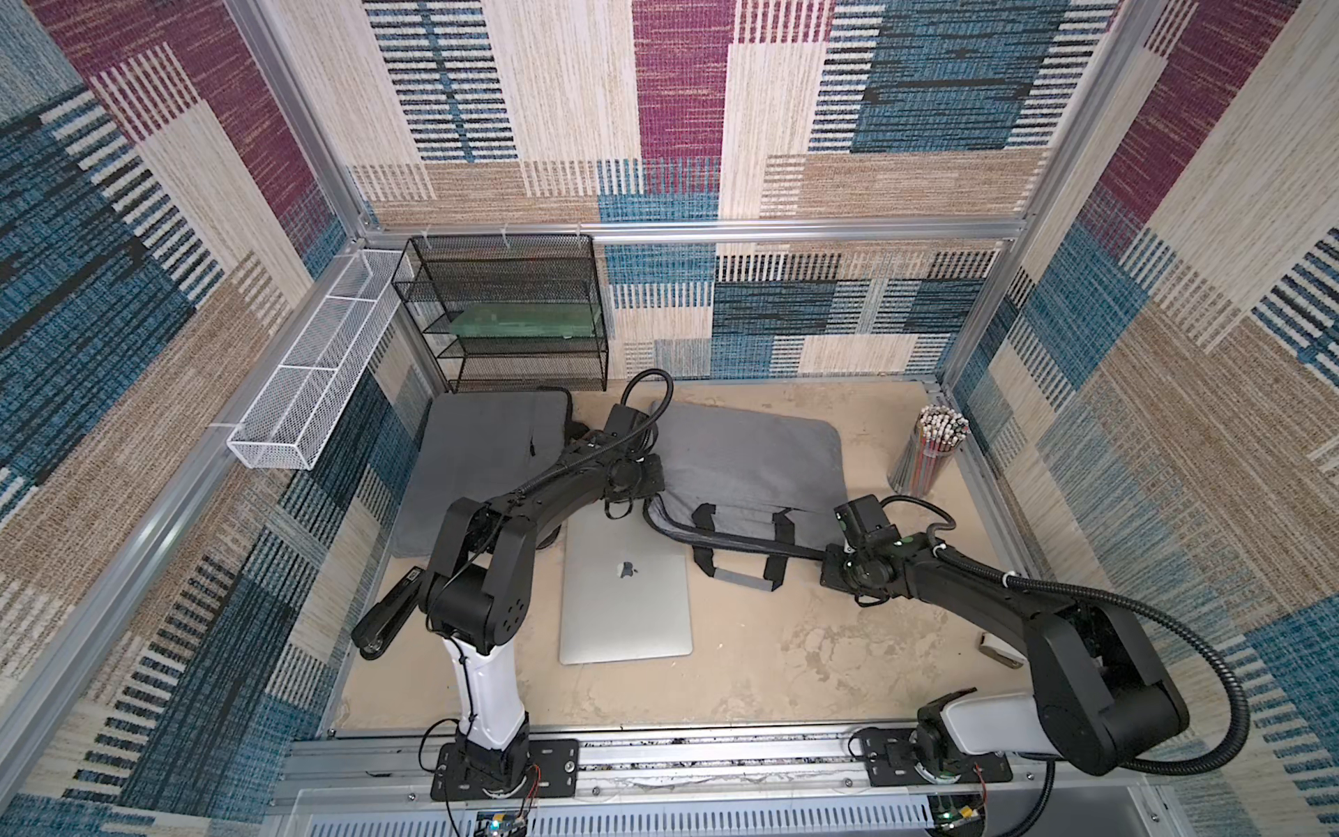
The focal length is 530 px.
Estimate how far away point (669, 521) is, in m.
0.943
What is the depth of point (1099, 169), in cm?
81.6
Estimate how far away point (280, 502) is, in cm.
76.3
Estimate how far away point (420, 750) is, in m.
0.737
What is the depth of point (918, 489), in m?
1.019
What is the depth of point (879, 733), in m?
0.770
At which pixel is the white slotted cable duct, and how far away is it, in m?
(849, 816), 0.719 m
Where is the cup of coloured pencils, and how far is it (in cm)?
(939, 432), 90.2 cm
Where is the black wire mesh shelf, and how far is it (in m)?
(498, 314), 0.997 m
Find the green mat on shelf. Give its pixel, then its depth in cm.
(474, 319), 100.7 cm
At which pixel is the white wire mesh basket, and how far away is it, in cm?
(285, 420), 71.9 cm
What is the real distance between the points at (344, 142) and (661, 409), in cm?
66.8
